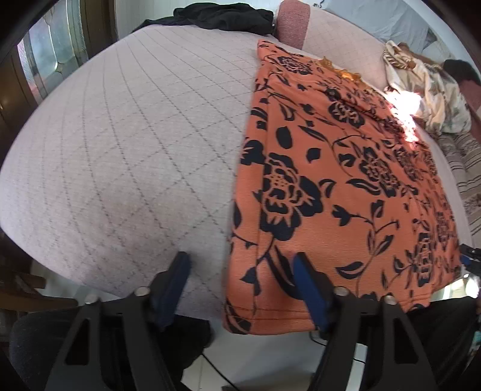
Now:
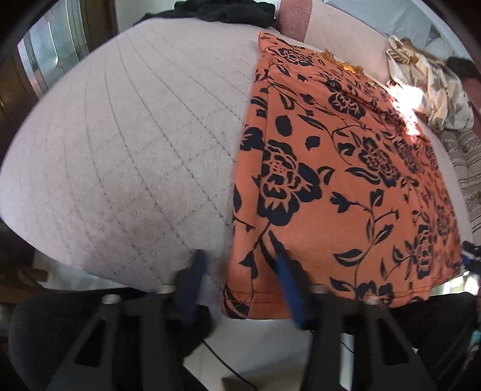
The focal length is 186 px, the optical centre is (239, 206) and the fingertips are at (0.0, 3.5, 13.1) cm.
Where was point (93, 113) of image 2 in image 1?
[91, 122]
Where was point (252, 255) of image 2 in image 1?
[255, 272]
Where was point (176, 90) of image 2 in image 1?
[176, 101]
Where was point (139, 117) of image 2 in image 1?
[138, 128]
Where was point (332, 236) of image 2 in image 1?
[334, 250]
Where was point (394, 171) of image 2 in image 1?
[394, 181]
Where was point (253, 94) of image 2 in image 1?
[253, 105]
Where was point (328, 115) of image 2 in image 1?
[328, 125]
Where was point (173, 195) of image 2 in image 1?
[172, 211]
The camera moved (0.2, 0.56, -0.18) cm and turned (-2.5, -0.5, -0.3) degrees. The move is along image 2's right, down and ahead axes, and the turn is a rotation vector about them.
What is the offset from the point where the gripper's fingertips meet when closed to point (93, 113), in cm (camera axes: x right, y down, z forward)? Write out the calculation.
In image 1: (91, 122)
Lens distortion: too large to triangulate
Depth: about 14.3 cm
Right of the camera: about -16.7 cm
Down from the camera: about -10.7 cm
Offset = (right, down, depth) - fingertips = (-16.7, -10.7, 14.3) - (0.0, 3.5, 13.1) = (-16.7, -14.2, 1.2) cm
Between the fingers? no
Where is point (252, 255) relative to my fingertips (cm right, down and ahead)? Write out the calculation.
In image 1: (255, 272)
Lens distortion: small
With the camera's turn undone = (255, 272) rotated by (2.5, 0.5, 0.3) degrees = (256, 263)
Disparity in y = 263 - 255 = 8 px, too small to triangulate
Depth: about 12.1 cm
Right of the camera = (x - centre x) * depth / focal length = (252 - 239) * 12.1 / 186 = 0.8 cm
Down from the camera = (y - centre y) * depth / focal length = (255 - 206) * 12.1 / 186 = 3.2 cm
Offset = (right, down, depth) - fingertips = (0.8, 3.2, 12.1) - (0.0, 3.5, 13.1) = (0.8, -0.3, -1.0) cm
Between the fingers? yes
